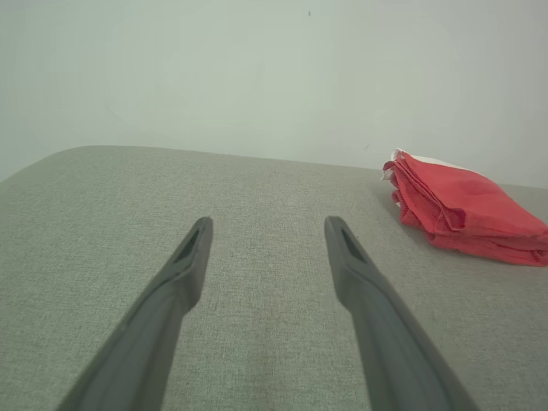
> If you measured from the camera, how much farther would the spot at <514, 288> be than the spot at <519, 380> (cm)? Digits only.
7.0
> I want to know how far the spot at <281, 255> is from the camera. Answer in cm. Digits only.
25.9
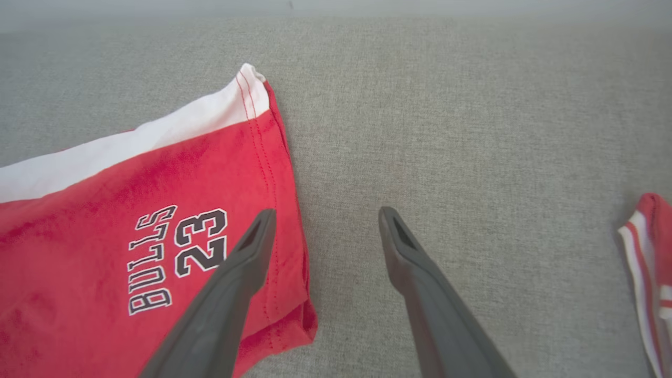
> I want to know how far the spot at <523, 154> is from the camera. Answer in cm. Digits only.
15.3
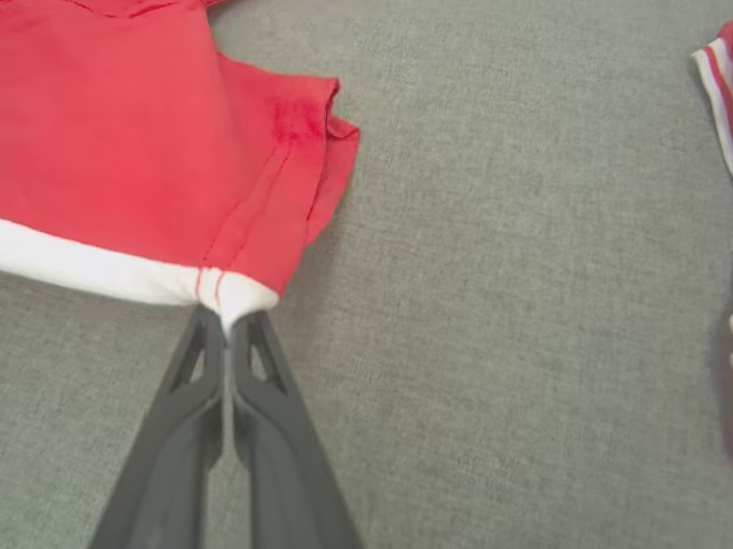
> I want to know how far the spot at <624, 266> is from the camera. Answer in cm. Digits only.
20.2
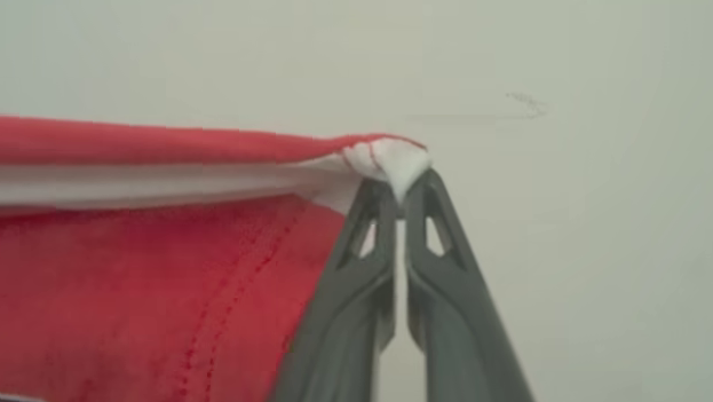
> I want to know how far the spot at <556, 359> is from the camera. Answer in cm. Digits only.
37.5
